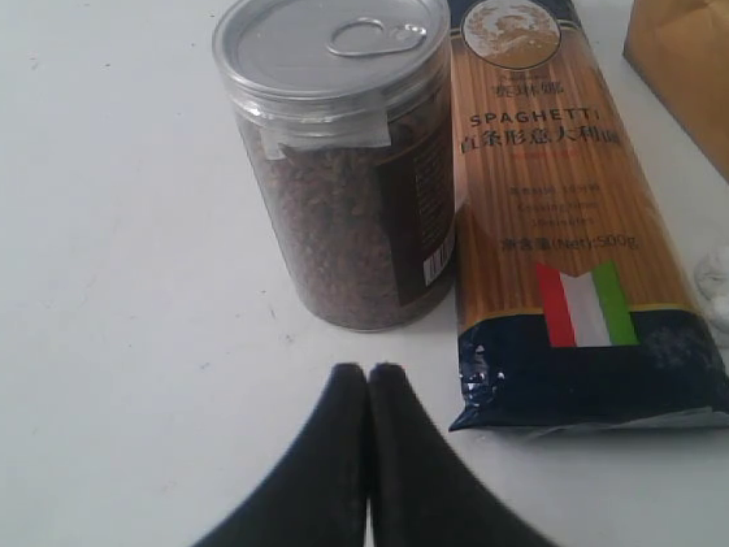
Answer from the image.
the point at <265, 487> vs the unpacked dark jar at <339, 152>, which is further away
unpacked dark jar at <339, 152>
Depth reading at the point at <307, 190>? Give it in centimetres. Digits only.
20.3
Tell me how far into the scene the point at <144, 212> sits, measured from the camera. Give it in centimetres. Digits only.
32.7
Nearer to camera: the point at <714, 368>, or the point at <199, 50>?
point at <714, 368>
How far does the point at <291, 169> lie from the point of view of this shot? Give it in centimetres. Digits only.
19.7
